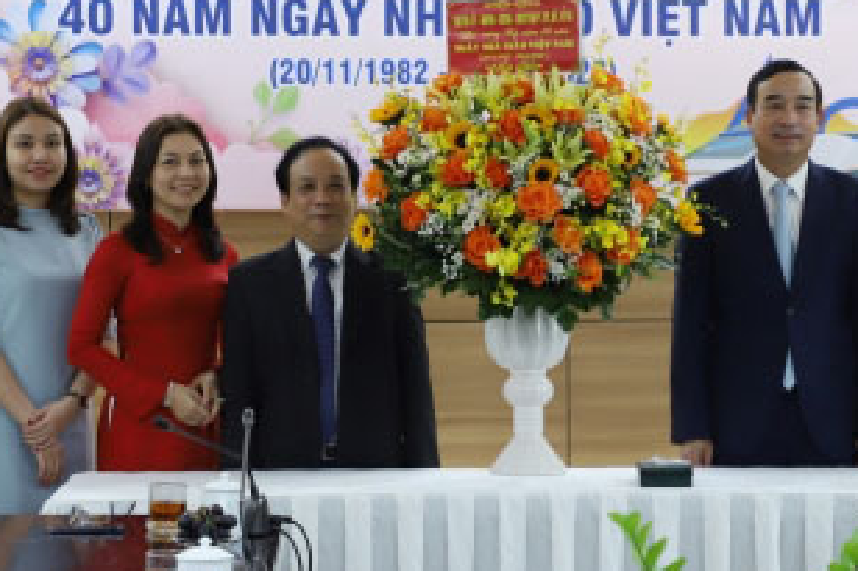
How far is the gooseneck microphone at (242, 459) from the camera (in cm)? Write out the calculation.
Edge pixels: (244, 407), (269, 540)
Physical size across the view ≈ 24.2 cm
Size in the image = √((269 − 244)² + (540 − 407)²) = 135 px
Focal length ≈ 1780 px
Depth = focal length × physical size ÷ size in the image = 1780 × 24.2 ÷ 135 = 319.1 cm
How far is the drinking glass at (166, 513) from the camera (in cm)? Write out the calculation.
Edge pixels: (168, 481), (162, 547)
Physical size across the view ≈ 11.3 cm
Size in the image = √((168 − 162)² + (547 − 481)²) = 66 px
Depth = focal length × physical size ÷ size in the image = 1780 × 11.3 ÷ 66 = 304.8 cm
